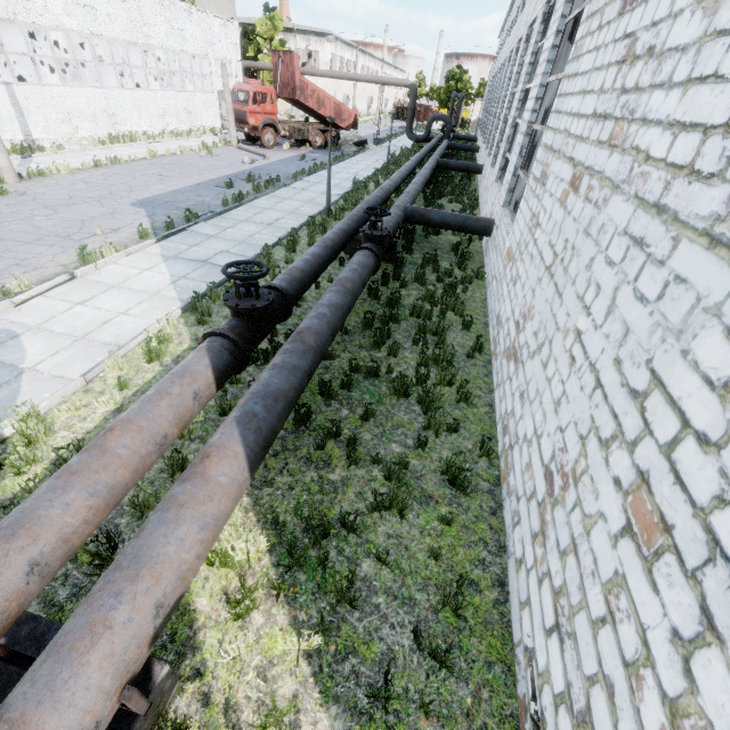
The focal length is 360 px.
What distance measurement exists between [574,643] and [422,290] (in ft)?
27.4

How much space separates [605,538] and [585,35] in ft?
24.9

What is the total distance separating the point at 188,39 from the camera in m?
27.7

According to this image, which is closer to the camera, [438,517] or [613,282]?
[613,282]

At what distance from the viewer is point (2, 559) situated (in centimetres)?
258

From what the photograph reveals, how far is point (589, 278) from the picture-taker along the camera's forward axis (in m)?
3.71

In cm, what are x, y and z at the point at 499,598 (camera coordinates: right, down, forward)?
(143, 248, 389)

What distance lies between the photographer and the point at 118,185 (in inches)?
601

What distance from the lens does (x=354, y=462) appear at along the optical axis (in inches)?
198

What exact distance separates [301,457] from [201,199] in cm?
1393

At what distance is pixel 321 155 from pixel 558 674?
3075 centimetres

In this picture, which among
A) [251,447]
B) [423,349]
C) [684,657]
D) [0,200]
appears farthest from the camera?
[0,200]

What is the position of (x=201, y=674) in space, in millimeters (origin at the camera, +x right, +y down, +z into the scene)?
(-1415, 2678, 3156)

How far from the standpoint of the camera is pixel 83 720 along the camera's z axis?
2.06 metres

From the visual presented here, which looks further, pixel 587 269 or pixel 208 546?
pixel 587 269

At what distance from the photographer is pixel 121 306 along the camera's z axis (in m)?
7.77

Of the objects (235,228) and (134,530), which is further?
(235,228)

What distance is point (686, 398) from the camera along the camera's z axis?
2.07m

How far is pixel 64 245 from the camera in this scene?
993cm

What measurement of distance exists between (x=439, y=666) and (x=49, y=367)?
703cm

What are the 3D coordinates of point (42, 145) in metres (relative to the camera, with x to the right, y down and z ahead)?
(-16.80, -11.45, 19.03)

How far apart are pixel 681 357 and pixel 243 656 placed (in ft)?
13.6

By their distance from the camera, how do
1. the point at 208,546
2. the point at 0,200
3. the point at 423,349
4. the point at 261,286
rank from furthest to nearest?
the point at 0,200 → the point at 423,349 → the point at 261,286 → the point at 208,546
